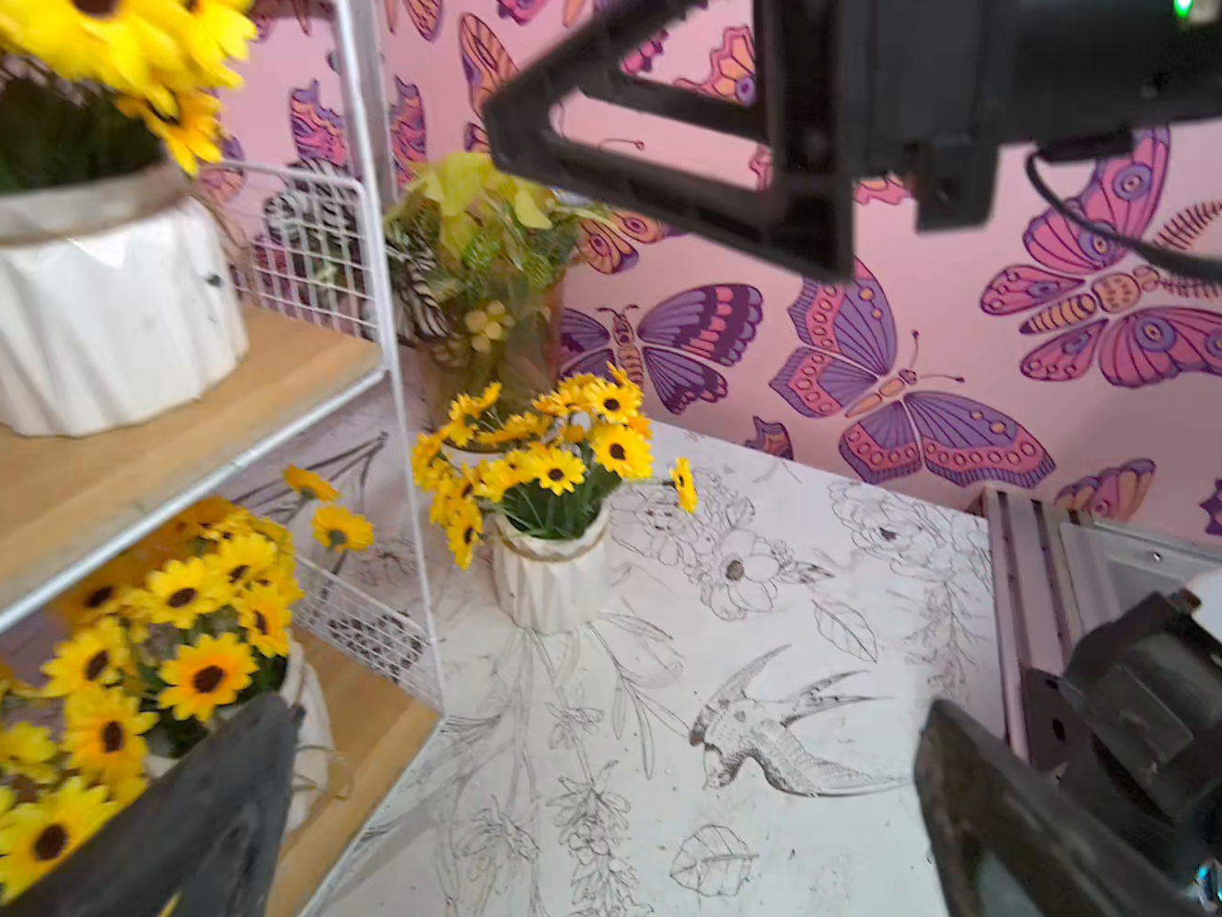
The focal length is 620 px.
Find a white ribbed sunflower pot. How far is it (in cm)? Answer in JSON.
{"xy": [75, 283], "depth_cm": 20.4}
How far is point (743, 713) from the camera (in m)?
0.41
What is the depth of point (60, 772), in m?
0.25
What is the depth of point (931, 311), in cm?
56.8
